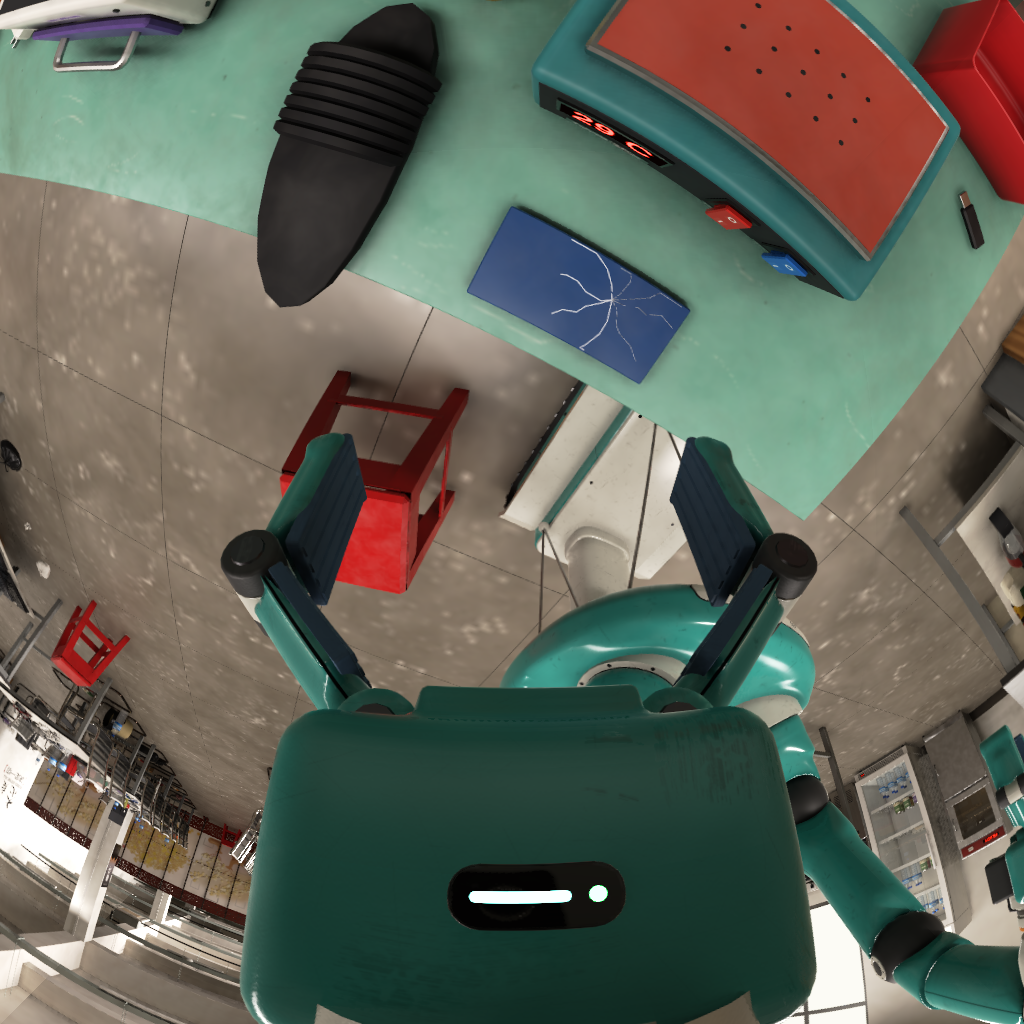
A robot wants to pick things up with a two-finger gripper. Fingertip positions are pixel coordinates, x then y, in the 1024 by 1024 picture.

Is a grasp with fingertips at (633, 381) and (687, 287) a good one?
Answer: No

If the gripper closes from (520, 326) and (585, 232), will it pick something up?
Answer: Yes

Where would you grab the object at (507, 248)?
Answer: [[550, 344], [611, 244]]

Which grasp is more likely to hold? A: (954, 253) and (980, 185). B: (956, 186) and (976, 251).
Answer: B

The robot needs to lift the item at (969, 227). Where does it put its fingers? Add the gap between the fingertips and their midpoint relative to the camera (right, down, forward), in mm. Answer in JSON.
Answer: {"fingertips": [[956, 233], [979, 208]], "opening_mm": 46, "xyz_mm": [409, -261, 206]}

